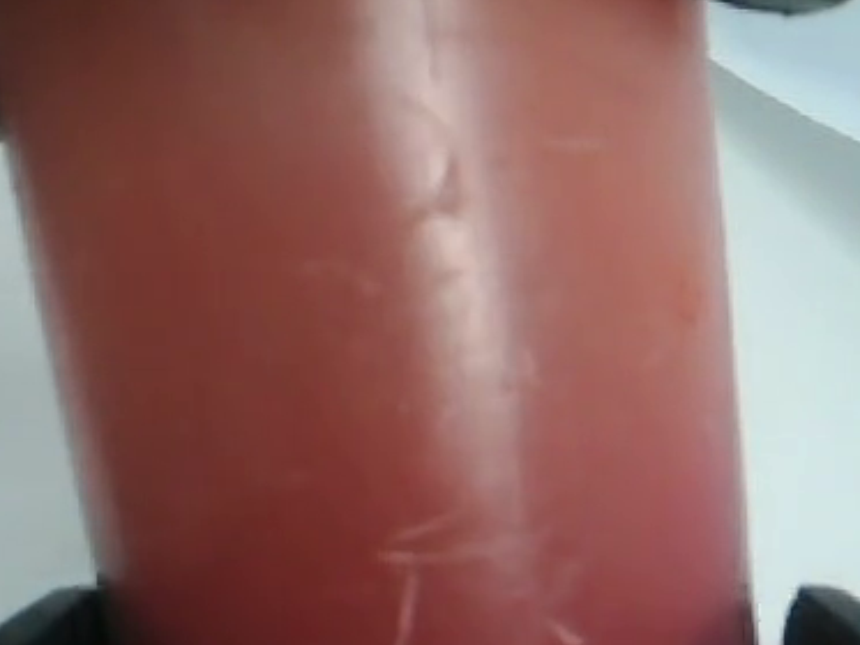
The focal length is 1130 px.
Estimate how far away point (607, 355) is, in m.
0.092
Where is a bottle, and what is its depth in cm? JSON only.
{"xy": [409, 434], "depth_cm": 8.7}
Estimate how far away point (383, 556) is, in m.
0.088
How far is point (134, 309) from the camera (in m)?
0.090
